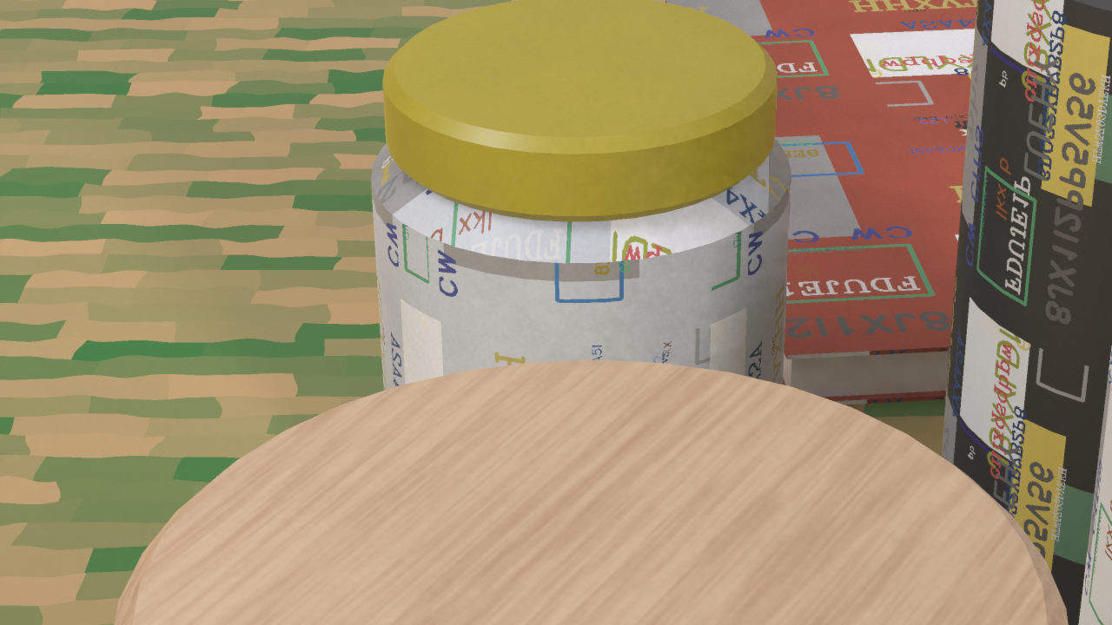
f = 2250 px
* **distance camera to point x=916, y=622:** 17.6 cm.
* **estimated 3D distance, point x=1031, y=360 to point x=404, y=36:** 34.8 cm.
* **depth reading for point x=371, y=431:** 20.2 cm.
* **straight-line distance point x=278, y=418 to point x=136, y=76:** 20.0 cm.
* **lens-to-point x=404, y=36 distance:** 66.7 cm.
